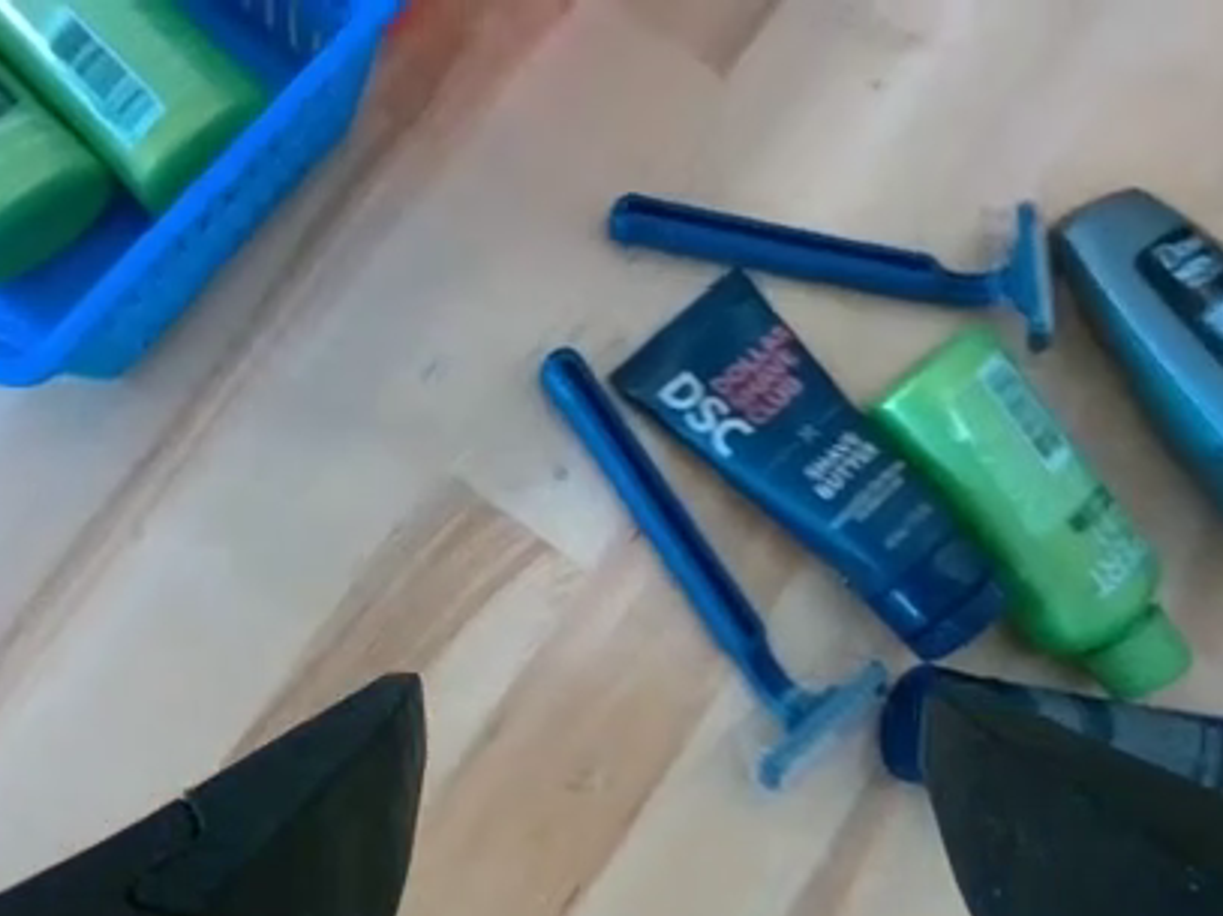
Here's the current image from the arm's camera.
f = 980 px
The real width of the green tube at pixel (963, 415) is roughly 1.2in.
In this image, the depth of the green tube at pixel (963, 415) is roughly 9.0in.
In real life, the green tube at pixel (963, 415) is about 3.9in long.
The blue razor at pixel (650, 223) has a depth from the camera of 9.5in.
